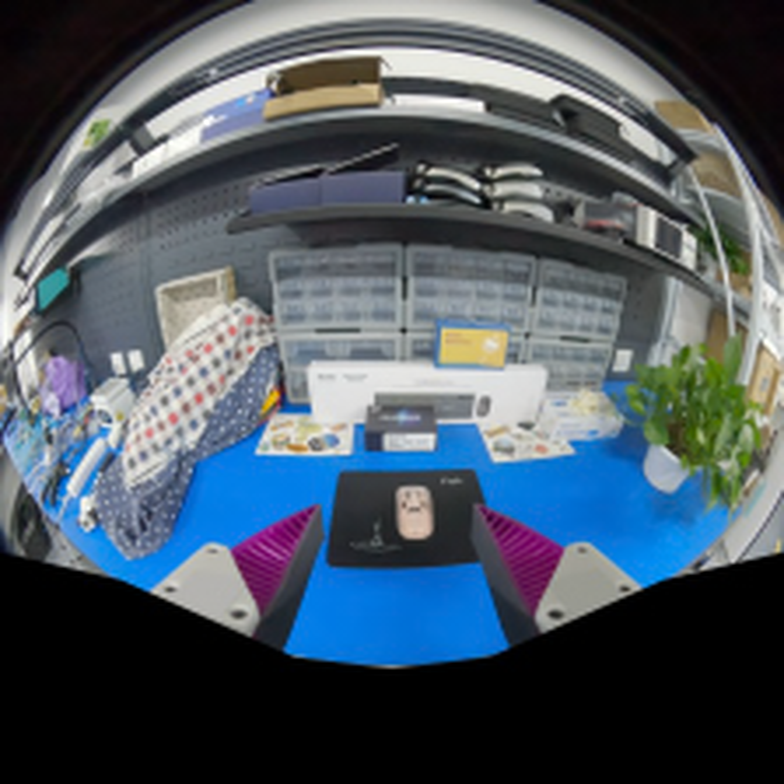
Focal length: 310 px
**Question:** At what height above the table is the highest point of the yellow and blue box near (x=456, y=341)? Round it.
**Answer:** It reaches 24 centimetres.

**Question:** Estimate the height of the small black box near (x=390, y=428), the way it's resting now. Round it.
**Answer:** It's 5 centimetres tall.

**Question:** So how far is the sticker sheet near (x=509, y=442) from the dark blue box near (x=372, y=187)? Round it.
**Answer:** Around 59 centimetres.

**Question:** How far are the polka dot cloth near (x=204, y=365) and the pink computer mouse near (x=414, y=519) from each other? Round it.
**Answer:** approx 51 centimetres

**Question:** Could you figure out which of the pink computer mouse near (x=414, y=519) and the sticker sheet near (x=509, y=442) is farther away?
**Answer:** The sticker sheet is further away.

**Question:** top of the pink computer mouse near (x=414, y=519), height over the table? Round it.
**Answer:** It reaches 2 centimetres.

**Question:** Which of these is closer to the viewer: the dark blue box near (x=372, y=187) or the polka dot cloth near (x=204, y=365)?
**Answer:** Closer: the dark blue box

